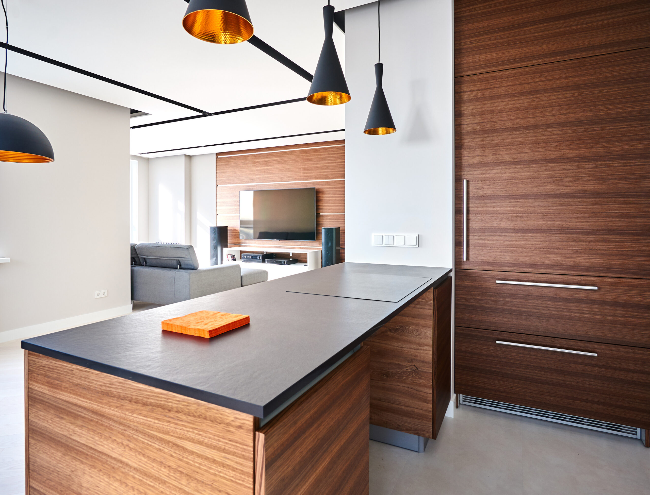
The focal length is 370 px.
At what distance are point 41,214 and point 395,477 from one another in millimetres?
4051

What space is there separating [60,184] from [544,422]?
4682 mm

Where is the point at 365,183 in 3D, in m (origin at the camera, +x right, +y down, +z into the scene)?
(0.25, -0.41, 2.36)

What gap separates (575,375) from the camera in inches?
75.4

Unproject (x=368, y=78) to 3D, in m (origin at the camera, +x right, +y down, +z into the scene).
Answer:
(0.27, -1.06, 2.33)

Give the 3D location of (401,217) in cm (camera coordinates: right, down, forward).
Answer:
(46, -18, 225)

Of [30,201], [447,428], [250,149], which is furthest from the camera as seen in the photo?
[250,149]

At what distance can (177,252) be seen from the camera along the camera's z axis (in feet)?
14.3

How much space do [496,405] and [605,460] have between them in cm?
55

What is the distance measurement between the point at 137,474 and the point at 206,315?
0.39m

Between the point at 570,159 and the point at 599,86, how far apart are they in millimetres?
365

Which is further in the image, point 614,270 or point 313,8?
point 313,8

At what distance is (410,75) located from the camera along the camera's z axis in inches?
86.8

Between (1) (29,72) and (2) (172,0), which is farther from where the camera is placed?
(1) (29,72)

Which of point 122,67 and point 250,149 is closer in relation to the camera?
point 122,67

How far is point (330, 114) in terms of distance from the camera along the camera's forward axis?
4891mm

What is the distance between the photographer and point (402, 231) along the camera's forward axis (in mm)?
2254

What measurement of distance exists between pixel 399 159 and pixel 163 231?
6.92 m

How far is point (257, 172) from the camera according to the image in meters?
7.40

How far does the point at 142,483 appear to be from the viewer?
2.33ft

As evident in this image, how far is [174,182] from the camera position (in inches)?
309

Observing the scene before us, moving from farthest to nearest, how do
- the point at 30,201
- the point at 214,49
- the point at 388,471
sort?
the point at 30,201
the point at 214,49
the point at 388,471

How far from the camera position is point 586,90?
185cm
